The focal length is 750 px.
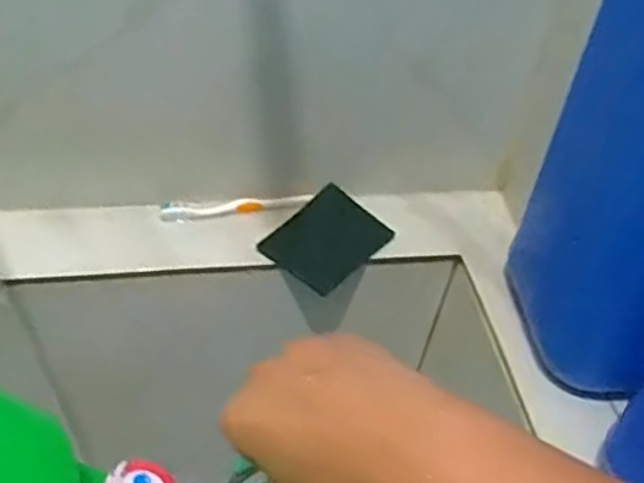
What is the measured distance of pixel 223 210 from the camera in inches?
27.72

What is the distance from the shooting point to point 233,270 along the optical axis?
0.67m

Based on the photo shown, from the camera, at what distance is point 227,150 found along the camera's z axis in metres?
0.69

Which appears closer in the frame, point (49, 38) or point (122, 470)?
point (122, 470)

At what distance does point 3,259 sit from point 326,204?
0.942 feet

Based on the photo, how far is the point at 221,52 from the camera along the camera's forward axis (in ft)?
2.00

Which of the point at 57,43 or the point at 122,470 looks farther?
the point at 57,43

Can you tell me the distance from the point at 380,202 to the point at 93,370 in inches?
11.96

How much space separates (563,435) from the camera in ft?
1.97

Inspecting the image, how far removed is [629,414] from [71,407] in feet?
1.44

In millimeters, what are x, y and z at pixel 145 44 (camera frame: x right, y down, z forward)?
(-139, -155, 596)

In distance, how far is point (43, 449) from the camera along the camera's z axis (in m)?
0.32

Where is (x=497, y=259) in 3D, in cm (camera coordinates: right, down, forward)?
(15.9, 1.6, 68.2)

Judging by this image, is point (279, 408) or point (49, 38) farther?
point (49, 38)

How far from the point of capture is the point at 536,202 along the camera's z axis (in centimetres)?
59.3

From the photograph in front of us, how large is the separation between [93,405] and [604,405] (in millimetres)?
416

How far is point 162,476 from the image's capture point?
413 mm

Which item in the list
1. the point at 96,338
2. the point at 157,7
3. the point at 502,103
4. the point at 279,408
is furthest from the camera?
the point at 502,103

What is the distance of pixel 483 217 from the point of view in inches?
28.20

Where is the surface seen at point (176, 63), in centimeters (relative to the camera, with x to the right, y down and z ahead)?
(-11.7, -14.3, 60.6)

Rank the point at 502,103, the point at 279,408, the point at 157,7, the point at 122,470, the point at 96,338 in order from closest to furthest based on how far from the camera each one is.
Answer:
the point at 279,408 < the point at 122,470 < the point at 157,7 < the point at 96,338 < the point at 502,103

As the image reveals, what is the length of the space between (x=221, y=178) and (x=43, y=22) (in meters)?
0.21

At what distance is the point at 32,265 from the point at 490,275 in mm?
400
